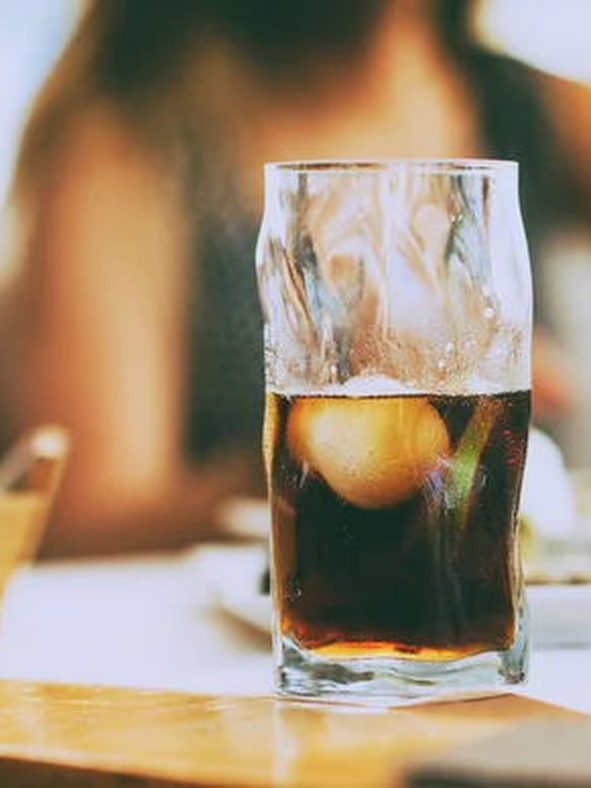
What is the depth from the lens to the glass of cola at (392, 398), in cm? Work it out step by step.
Edge pixels: (392, 159), (406, 698)
True size parallel to the image plane ≈ 13.8 cm
Size in the image = √((406 - 392)² + (698 - 159)²) = 539 px
Focal length ≈ 2720 px
Distance = focal length × true size / size in the image = 2720 × 13.8 / 539 = 69.6 cm
